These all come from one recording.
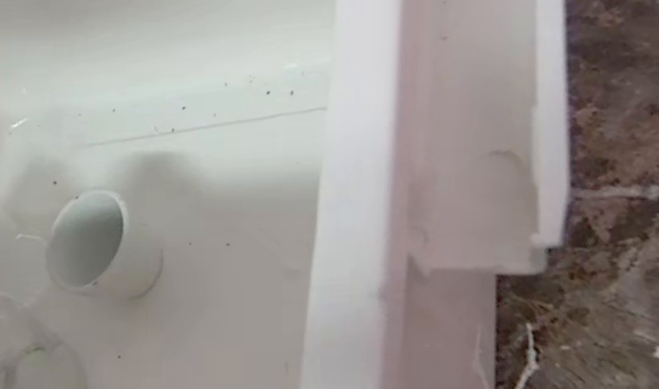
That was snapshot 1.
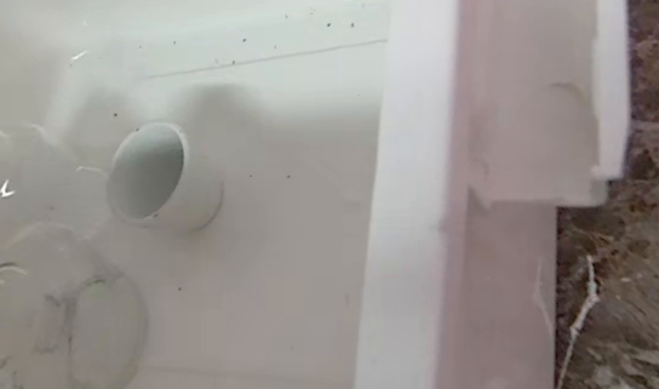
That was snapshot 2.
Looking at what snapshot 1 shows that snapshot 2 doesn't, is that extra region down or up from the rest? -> up
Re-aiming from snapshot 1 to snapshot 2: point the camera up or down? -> down
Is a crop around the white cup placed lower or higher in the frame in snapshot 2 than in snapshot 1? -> higher
